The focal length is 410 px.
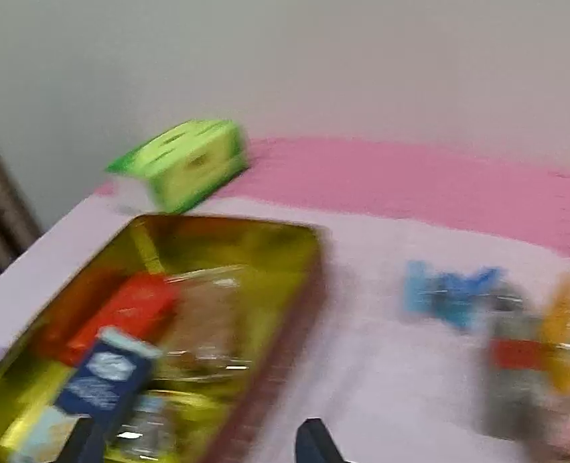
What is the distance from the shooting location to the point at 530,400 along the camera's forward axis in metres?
0.169

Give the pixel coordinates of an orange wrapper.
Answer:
(568, 342)

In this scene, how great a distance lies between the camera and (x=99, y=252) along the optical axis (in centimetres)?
30.9

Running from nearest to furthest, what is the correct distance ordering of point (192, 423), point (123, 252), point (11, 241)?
point (192, 423)
point (123, 252)
point (11, 241)

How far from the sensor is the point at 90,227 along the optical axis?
455 millimetres

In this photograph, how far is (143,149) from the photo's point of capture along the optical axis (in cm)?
44.2

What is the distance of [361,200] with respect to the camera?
0.392 meters

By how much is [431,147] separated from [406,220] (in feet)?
0.479

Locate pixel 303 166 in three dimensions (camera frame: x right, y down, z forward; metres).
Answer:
(0.022, -0.074, 0.467)

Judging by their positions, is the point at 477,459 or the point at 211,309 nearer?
the point at 477,459

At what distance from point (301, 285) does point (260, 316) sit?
0.063 metres

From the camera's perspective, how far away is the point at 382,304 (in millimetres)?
281

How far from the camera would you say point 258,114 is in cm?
52.9

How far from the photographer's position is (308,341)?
0.844ft

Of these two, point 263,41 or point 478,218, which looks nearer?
point 478,218

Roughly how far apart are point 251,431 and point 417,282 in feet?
0.479

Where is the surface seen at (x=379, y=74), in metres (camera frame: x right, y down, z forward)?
(0.110, -0.177, 0.432)

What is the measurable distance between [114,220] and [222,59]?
247mm
